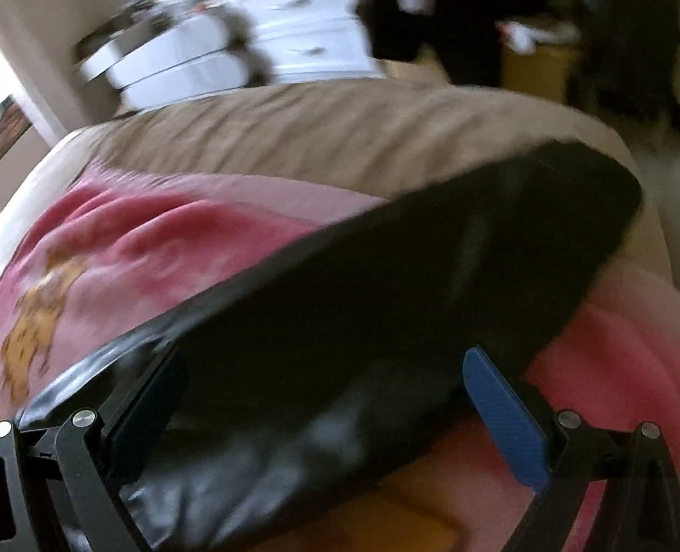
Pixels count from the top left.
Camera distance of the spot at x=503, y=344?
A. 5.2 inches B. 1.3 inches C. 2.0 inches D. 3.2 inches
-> A
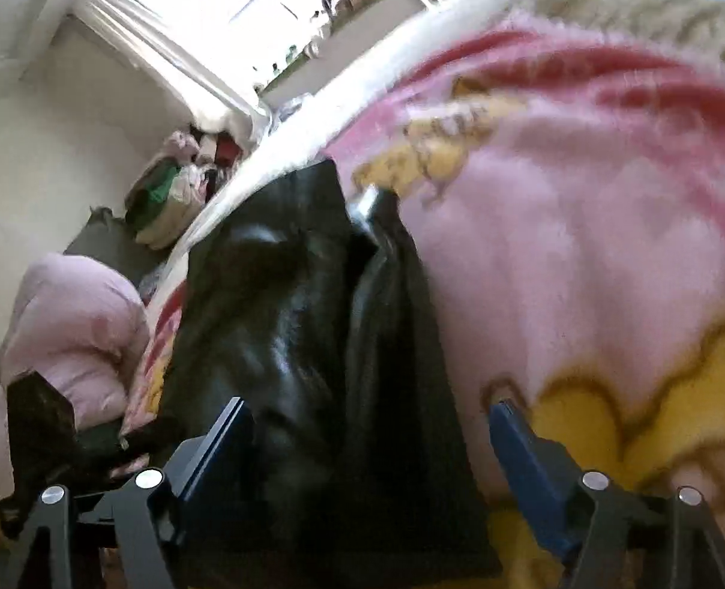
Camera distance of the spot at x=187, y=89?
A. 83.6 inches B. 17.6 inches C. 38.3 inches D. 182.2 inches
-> A
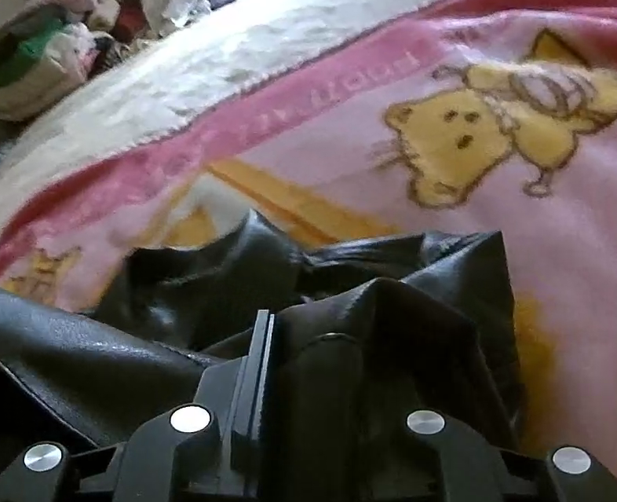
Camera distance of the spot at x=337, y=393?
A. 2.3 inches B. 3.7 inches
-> B
